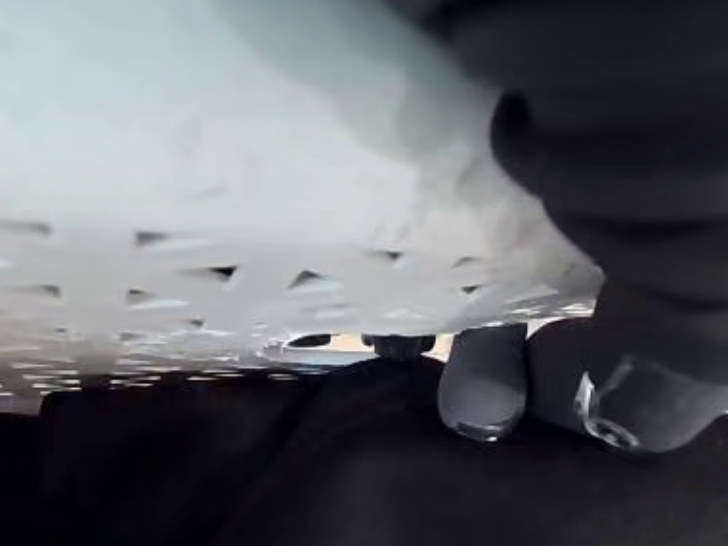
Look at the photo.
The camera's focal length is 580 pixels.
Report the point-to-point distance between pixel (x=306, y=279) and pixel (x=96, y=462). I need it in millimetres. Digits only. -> 134
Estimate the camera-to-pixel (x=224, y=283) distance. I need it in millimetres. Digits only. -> 88
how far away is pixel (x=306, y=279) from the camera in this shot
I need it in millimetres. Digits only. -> 91
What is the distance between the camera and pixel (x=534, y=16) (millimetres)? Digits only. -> 52
